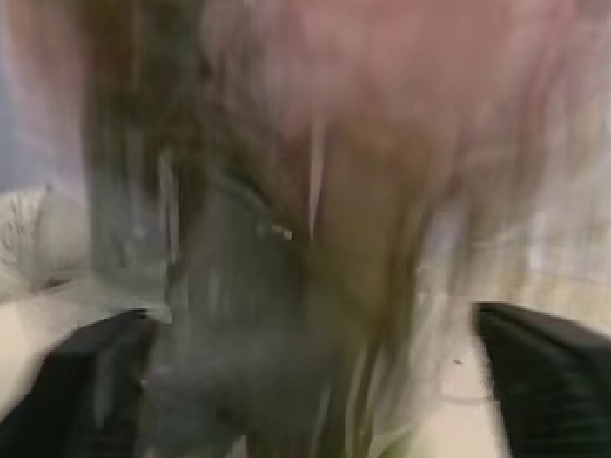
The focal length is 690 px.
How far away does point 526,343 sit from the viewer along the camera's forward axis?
0.285 ft

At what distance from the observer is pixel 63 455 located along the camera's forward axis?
0.064 metres

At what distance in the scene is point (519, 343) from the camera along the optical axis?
8.9cm

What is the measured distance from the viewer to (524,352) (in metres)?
0.087

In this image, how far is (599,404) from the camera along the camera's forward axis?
0.072 metres

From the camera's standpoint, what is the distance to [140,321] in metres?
0.084

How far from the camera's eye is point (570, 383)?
76mm

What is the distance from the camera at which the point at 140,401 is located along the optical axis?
0.085 meters
